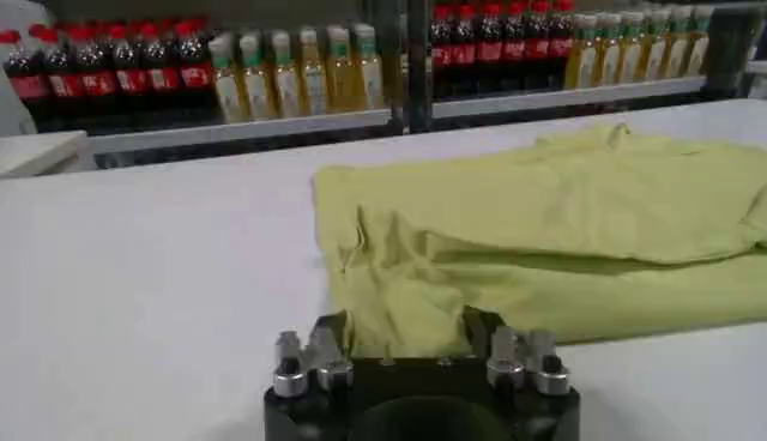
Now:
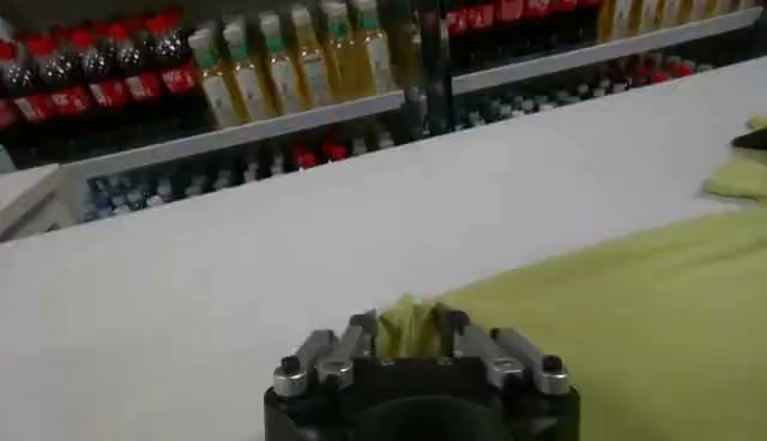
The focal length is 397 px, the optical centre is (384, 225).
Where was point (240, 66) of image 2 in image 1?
[250, 71]
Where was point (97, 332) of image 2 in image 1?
[122, 228]
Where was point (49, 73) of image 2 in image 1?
[84, 58]
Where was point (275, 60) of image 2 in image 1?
[281, 70]
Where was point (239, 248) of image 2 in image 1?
[233, 191]
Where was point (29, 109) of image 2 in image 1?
[60, 86]
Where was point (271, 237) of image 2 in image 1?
[258, 186]
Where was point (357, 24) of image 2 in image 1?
[356, 48]
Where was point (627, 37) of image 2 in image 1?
[589, 87]
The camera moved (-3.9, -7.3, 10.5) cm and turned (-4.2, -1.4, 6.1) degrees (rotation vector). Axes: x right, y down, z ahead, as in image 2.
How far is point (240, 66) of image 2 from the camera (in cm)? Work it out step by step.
Match in image 1: (250, 71)
Lens distortion: small
With the camera's turn undone = (250, 71) rotated by (4.2, 1.4, -6.1) degrees = (239, 53)
Disparity in y = 53 - 66 = -13 px
Pixels from centre = 53 - 225 = -172 px
Depth = (focal length × move down - pixels from centre × move ahead) / disparity = (397 × (-7.3) - (-172) × 10.5) / (-13) = (-2898.1 - (-1806)) / (-13) = -1092.1 / (-13) = 84.0 cm
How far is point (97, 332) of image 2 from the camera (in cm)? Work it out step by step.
Match in image 1: (122, 228)
Lens distortion: small
With the camera's turn undone = (122, 228) rotated by (4.2, 1.4, -6.1) degrees = (136, 226)
Disparity in y = 226 - 332 = -106 px
Pixels from centre = 226 - 225 = 1 px
Depth = (focal length × move down - pixels from centre × move ahead) / disparity = (397 × (-7.3) - 1 × 10.5) / (-106) = (-2898.1 - 10.5) / (-106) = -2908.6 / (-106) = 27.4 cm
